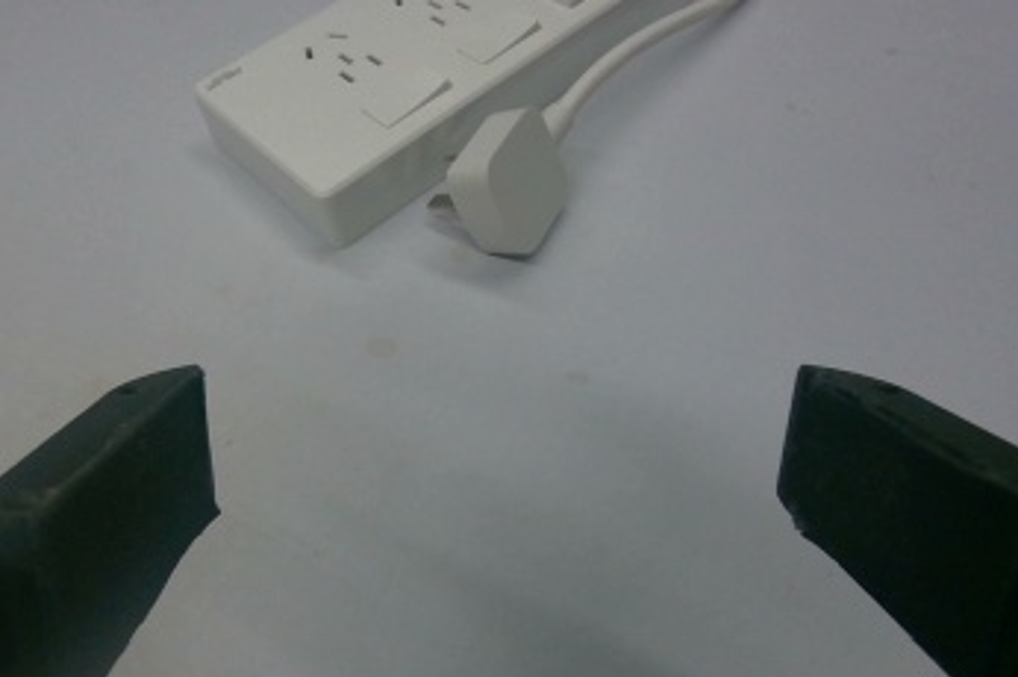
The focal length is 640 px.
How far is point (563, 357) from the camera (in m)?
0.185
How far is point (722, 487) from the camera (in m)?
0.161
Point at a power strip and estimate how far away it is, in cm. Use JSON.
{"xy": [345, 110], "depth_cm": 21.7}
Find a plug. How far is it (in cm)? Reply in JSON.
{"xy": [507, 172], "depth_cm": 18.6}
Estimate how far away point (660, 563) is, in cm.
15.3
